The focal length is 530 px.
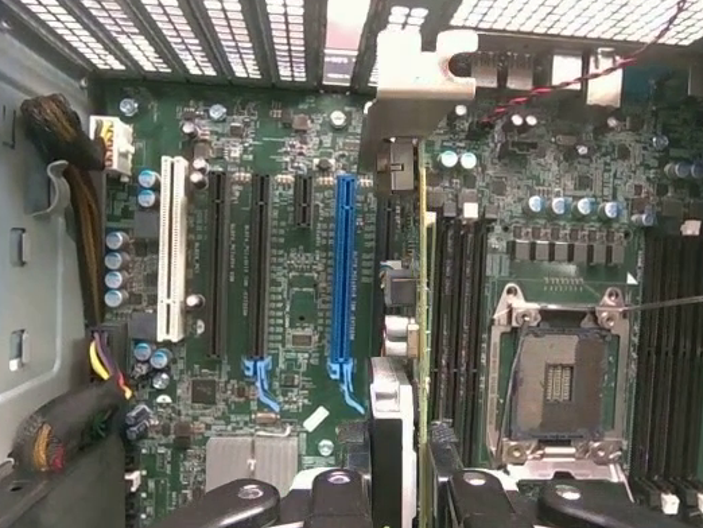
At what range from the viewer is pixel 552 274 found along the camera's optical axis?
10.80 inches

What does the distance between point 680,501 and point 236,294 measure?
25.4cm

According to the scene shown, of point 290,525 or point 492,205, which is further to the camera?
point 492,205

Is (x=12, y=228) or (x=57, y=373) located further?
(x=57, y=373)

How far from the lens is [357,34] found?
19.8 centimetres

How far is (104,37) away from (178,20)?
1.51 inches

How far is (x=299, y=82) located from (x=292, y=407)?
0.159 meters

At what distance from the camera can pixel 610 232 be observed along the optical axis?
276 mm

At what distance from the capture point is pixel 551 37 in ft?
0.774

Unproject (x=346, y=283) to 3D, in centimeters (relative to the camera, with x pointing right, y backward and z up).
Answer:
(-0.2, -26.0, -1.0)

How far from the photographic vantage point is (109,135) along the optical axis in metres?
0.234

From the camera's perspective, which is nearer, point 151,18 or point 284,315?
point 151,18

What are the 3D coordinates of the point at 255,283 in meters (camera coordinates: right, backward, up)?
(-0.046, -0.257, -0.010)

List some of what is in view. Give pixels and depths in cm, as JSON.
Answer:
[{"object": "gpu", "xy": [393, 446], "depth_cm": 13.1}]

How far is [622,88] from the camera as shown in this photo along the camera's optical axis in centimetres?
27.1

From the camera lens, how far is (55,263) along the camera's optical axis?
0.228 metres

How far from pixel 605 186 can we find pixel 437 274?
0.102 m

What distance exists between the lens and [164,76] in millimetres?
253
